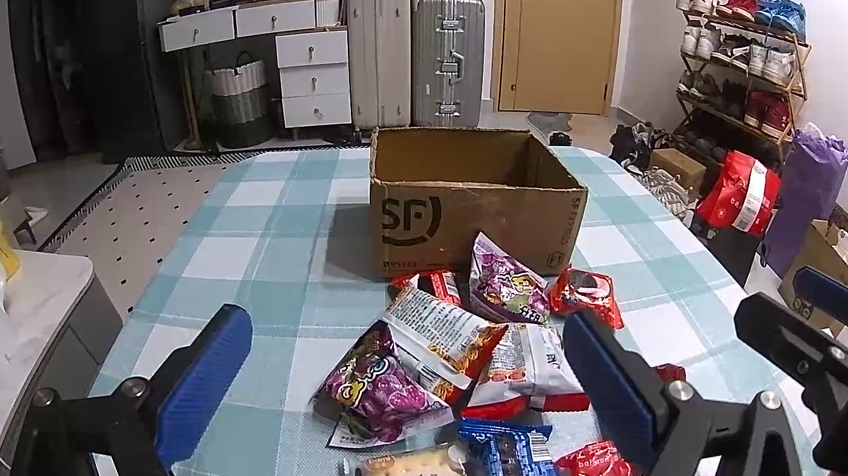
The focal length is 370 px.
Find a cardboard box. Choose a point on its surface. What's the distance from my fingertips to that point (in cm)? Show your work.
Where the fingertips would meet: pixel (406, 299), depth ~ 13.1 cm
Cardboard box: pixel (478, 209), depth ~ 33.6 cm
Ahead = object depth - fingertip depth = 33.6 - 13.1 = 20.5 cm
Right of the fingertips ~ 6.4 cm
Down from the fingertips ~ -2.8 cm
Straight-line distance = sqrt(ahead**2 + right**2 + down**2) = sqrt(20.5**2 + 6.4**2 + (-2.8)**2) = 21.7 cm
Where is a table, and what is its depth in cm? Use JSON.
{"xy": [271, 245], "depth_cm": 43.3}
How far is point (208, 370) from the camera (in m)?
0.074
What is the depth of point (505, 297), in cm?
29.3
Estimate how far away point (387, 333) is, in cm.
23.3
